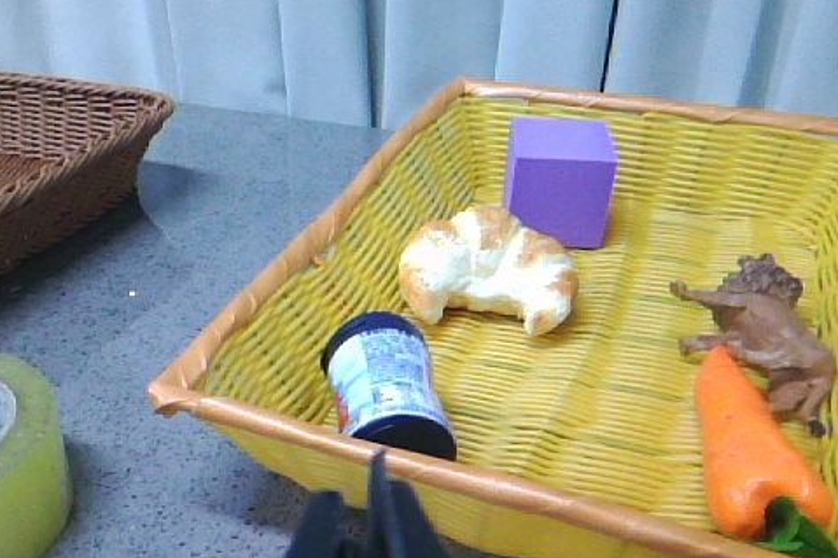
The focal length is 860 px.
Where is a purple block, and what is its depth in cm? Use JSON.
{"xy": [560, 172], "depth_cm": 51.0}
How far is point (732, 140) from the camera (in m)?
0.559
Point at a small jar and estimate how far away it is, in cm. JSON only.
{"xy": [375, 359], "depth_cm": 36.2}
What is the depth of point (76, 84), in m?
0.652
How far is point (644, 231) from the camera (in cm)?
55.9
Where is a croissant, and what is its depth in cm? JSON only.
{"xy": [480, 259], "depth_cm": 46.6}
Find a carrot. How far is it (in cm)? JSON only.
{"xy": [751, 464], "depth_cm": 32.2}
